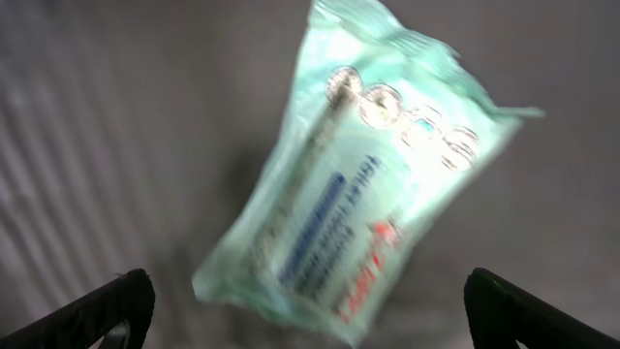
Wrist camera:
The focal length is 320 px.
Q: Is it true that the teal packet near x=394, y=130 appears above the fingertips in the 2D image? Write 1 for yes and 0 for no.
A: 1
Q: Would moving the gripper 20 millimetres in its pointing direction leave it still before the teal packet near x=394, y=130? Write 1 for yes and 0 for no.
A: 1
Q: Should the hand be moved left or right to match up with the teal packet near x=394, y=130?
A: right
